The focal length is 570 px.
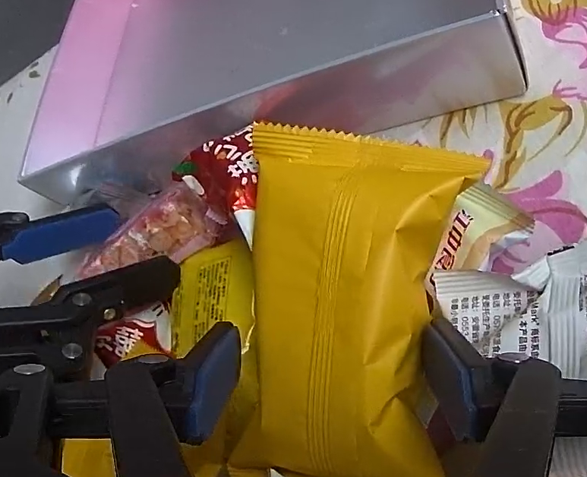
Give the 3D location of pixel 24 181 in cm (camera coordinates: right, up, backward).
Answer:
(-14.3, 2.8, -27.6)

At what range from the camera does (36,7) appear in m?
0.722

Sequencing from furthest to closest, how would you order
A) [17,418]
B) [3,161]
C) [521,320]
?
[3,161], [521,320], [17,418]

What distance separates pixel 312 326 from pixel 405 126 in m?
0.104

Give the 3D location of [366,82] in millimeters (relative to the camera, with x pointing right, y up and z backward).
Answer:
(25, 55, -194)

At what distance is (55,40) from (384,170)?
77.0 centimetres

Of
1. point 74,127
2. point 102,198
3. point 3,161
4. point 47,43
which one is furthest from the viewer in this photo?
point 47,43

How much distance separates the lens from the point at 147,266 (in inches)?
8.72

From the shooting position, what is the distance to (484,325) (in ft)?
0.474

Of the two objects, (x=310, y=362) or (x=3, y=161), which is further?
(x=3, y=161)

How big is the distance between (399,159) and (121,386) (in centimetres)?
8.7

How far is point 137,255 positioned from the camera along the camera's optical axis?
0.233 meters

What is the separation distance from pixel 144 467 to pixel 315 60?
22.2cm

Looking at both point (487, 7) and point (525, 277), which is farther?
point (487, 7)

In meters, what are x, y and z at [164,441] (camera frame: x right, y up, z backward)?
(-0.018, -0.028, -0.073)

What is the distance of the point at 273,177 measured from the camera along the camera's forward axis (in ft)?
0.495

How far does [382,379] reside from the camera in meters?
0.140

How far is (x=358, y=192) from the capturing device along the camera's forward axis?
0.141m

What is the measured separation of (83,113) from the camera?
0.322m

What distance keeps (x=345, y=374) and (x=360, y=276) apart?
26 mm

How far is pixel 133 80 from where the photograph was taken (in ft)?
1.089

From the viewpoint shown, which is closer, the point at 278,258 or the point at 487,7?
the point at 278,258
